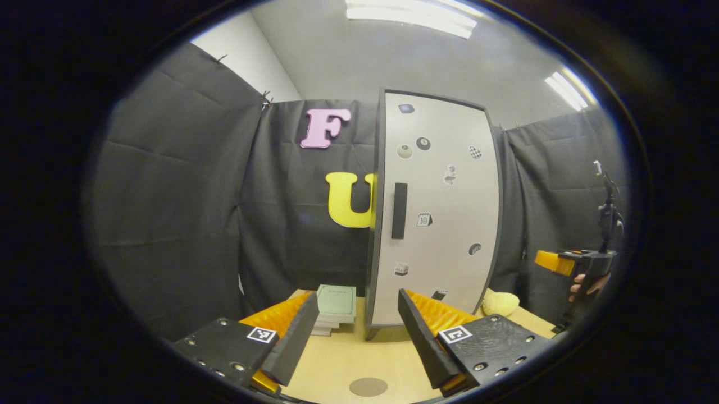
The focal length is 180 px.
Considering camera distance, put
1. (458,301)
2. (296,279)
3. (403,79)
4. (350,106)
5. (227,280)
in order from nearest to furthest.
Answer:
(458,301) < (227,280) < (296,279) < (350,106) < (403,79)

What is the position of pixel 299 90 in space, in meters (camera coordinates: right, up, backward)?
(-0.959, 2.151, -2.271)

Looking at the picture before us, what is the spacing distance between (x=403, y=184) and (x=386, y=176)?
49mm

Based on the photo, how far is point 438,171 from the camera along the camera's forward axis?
443mm

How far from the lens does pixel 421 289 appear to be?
0.433 metres

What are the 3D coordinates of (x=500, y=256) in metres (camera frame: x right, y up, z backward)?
(0.843, -0.345, -0.764)

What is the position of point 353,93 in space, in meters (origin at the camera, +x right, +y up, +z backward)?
(-0.063, 1.913, -2.243)

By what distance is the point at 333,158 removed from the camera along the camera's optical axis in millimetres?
964

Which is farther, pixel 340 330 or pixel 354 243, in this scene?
pixel 354 243

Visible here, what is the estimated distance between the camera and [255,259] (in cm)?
84.3

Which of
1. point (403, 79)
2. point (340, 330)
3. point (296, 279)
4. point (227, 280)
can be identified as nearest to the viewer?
point (340, 330)

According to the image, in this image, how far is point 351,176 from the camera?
3.091 feet

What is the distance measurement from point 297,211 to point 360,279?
537 mm

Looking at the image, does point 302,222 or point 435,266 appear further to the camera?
point 302,222

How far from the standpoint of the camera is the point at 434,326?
0.257 ft

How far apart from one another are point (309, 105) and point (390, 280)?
1.211 meters

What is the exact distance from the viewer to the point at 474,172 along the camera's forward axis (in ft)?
1.435

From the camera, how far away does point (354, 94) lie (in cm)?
225.4

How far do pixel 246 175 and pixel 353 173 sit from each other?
0.629m

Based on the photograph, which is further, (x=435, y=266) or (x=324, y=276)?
(x=324, y=276)

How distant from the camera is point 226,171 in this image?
73.3 cm

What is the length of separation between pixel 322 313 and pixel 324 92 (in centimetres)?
306.0

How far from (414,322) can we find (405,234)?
357 millimetres
